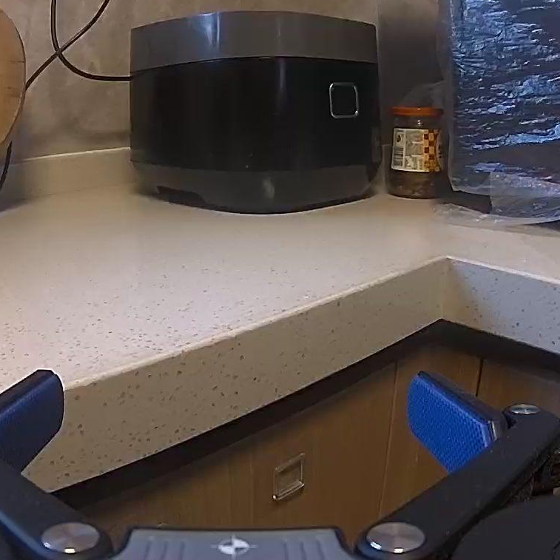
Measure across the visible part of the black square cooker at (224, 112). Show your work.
True span ≈ 31.5 cm
Edge pixels: (129, 112), (379, 112)
Span in the image = 379 - 129 = 250 px
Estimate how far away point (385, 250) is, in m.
0.44
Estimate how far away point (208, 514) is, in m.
0.31
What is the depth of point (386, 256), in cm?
43.0
